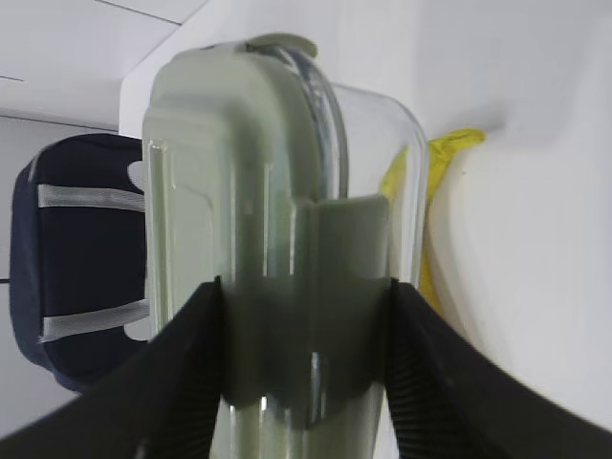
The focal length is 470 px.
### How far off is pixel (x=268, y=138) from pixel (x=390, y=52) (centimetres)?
30.1 cm

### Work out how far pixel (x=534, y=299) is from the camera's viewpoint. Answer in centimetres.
27.6 cm

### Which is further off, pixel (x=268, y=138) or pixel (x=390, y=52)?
pixel (x=390, y=52)

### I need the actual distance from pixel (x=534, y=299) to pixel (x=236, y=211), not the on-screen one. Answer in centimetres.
23.7 cm

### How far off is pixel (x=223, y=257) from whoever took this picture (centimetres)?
10.5 cm

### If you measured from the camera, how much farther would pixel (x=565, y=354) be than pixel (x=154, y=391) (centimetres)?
19.1 cm

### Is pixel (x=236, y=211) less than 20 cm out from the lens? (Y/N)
Y

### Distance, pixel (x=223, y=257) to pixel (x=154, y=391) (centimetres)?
3.8 cm

